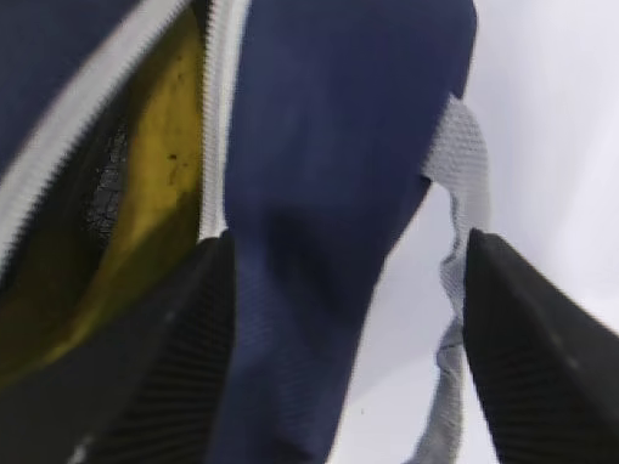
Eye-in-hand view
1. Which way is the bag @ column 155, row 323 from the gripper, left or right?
The bag @ column 155, row 323? left.
